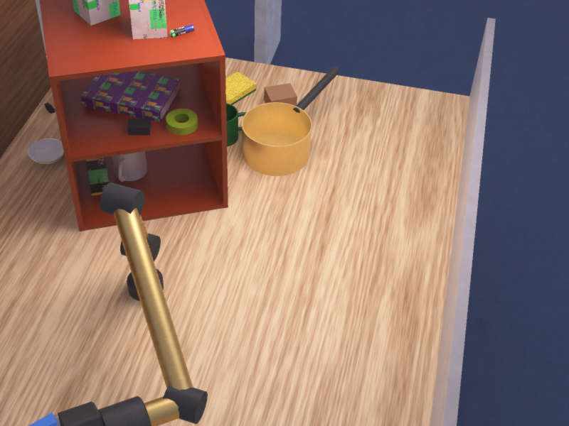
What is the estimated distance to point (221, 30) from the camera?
390.6cm

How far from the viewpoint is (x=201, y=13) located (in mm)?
1798

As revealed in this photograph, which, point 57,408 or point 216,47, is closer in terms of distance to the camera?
point 57,408

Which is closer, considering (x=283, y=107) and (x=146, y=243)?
(x=146, y=243)

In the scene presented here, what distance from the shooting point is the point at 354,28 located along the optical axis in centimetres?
395.0

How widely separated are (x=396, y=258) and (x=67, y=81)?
846mm

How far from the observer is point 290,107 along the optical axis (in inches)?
83.49

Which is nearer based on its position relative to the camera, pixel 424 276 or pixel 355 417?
pixel 355 417

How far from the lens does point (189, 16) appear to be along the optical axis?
1.788 m

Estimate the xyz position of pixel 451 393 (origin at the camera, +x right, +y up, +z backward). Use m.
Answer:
(0.265, -0.287, -1.363)

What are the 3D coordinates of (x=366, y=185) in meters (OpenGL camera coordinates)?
(0.197, 0.066, -2.056)

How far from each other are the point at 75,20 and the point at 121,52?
0.514 feet

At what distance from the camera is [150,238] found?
168.8 cm

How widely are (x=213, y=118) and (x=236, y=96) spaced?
1.292ft

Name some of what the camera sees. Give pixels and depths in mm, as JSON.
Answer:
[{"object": "block", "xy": [139, 126], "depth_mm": 1816}, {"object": "book", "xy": [132, 94], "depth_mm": 1884}]

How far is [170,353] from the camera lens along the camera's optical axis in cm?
146.3

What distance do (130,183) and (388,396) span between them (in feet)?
2.619

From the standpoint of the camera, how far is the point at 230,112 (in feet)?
7.063
